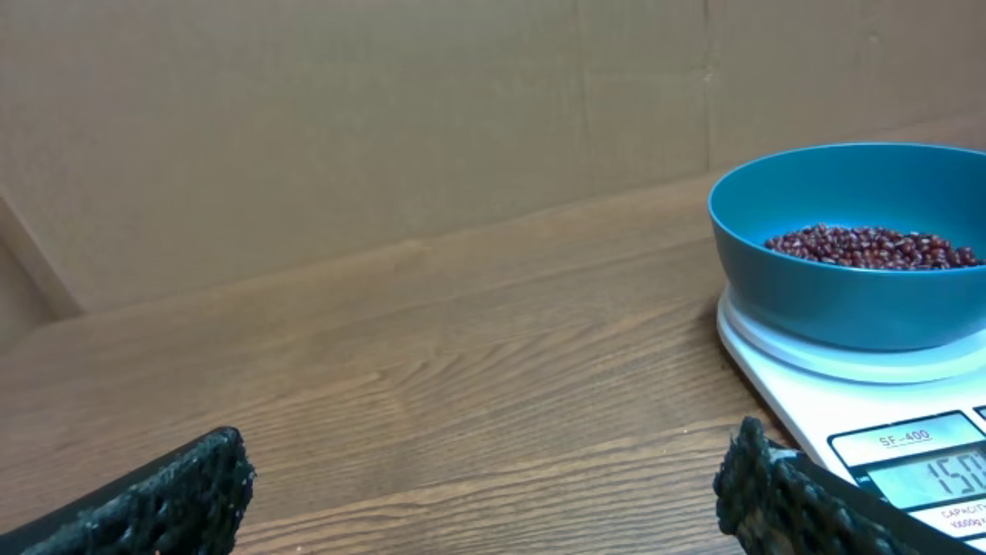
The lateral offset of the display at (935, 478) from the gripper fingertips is 20.1 centimetres to the right.
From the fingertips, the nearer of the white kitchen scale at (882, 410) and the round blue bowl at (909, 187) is the white kitchen scale.
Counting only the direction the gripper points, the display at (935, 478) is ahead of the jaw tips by 9.3 centimetres.
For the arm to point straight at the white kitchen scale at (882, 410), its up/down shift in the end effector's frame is 10.2 centimetres down.
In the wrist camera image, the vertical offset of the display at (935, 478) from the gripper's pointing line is 10.9 centimetres down.
